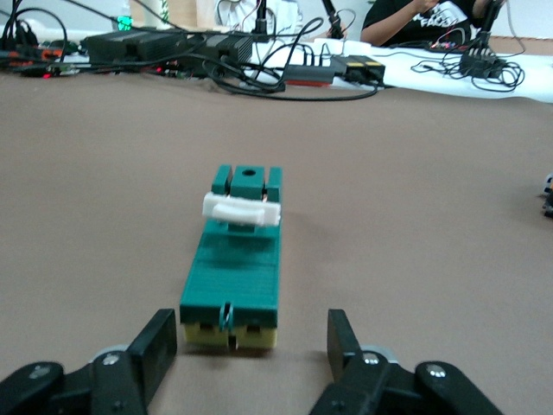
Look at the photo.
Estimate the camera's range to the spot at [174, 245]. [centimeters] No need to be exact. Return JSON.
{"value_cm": 22}
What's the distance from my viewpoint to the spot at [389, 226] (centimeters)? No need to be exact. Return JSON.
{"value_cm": 25}
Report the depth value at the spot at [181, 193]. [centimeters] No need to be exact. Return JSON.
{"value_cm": 27}
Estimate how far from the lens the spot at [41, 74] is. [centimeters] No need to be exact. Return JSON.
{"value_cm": 59}
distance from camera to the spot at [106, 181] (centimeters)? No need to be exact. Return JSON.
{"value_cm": 29}
